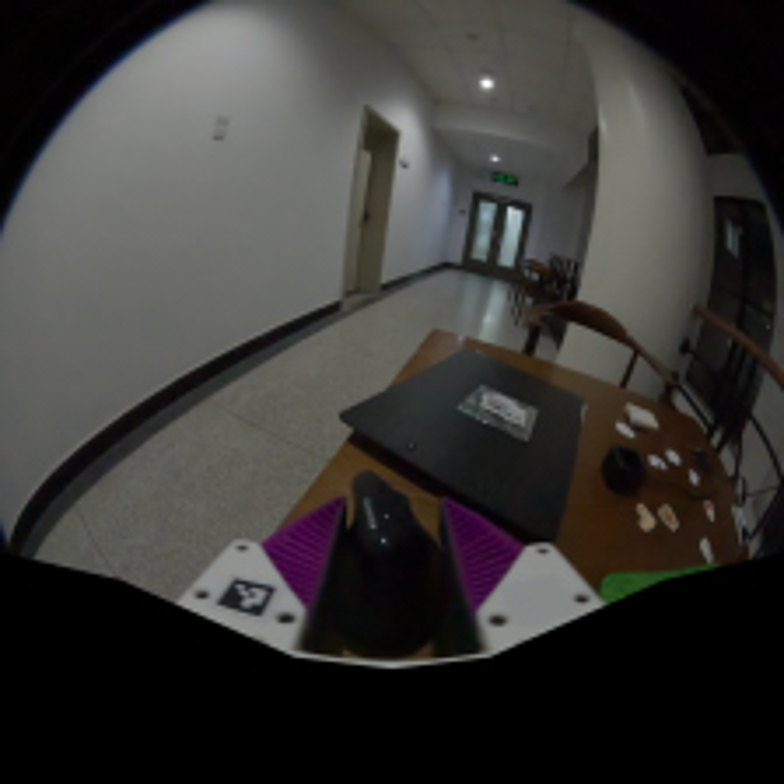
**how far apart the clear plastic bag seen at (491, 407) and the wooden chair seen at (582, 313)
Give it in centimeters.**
98.1

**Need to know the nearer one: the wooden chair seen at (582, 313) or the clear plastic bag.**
clear plastic bag

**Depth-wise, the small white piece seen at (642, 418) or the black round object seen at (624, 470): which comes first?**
black round object

